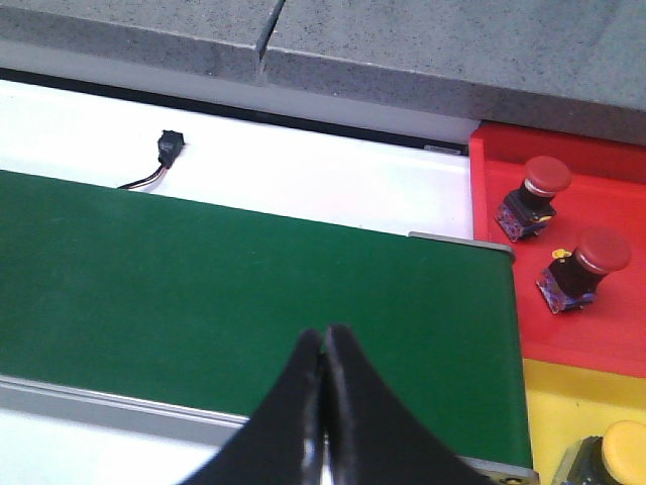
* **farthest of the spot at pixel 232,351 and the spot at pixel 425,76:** The spot at pixel 425,76.
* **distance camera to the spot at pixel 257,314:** 32.0 cm.
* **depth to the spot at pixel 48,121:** 51.4 cm.
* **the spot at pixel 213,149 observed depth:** 50.6 cm.
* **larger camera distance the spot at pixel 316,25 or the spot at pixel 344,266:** The spot at pixel 316,25.
